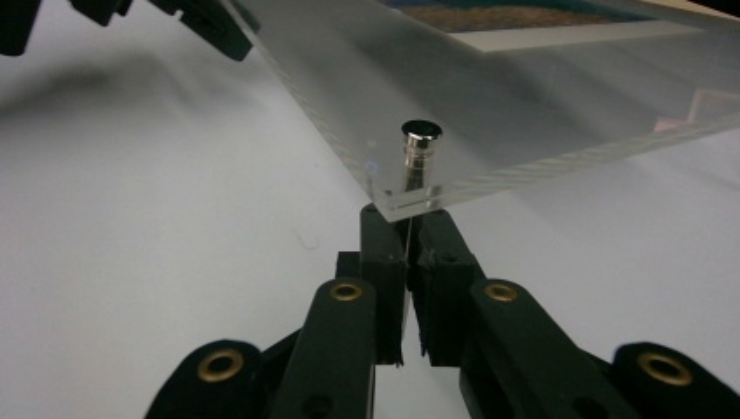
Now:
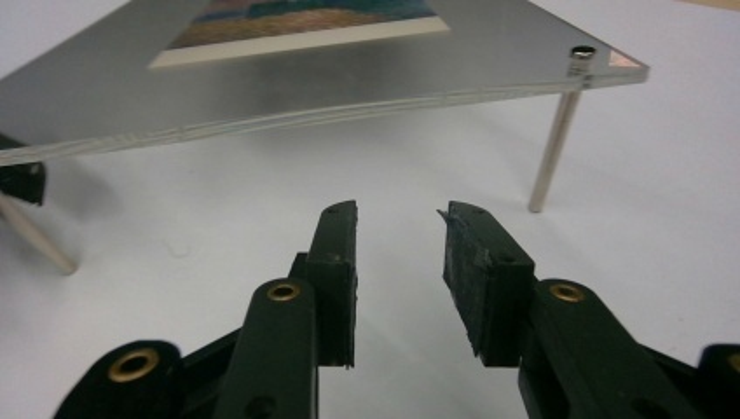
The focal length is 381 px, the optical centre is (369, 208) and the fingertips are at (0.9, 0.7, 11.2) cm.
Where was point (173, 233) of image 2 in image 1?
[305, 225]
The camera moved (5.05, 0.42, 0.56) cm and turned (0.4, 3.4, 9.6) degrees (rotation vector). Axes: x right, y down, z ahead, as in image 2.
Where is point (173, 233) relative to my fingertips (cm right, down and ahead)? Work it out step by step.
Match in image 1: (305, 225)
Lens distortion: small
With the camera's turn undone = (305, 225) rotated by (-0.4, -3.4, -9.6) degrees = (286, 240)
Disparity in x = 286 - 173 = 113 px
Pixels from centre = 286 - 369 = -83 px
Depth = (focal length · move right - pixels from centre · move ahead) / disparity = (381 · 5.05 - (-83) · 0.56) / 113 = (1924.05 - (-46.48)) / 113 = 1970.53 / 113 = 17.4 cm
Right of the camera = (x - centre x) · depth / focal length = (173 - 369) · 17.4 / 381 = -9.0 cm
Down from the camera = (y - centre y) · depth / focal length = (233 - 208) · 17.4 / 381 = 1.1 cm
From the fingertips = (right, down, depth) - fingertips = (-9.0, 1.1, 17.4) - (0.9, 0.7, 11.2) = (-9.9, 0.4, 6.2) cm
Between the fingers? no
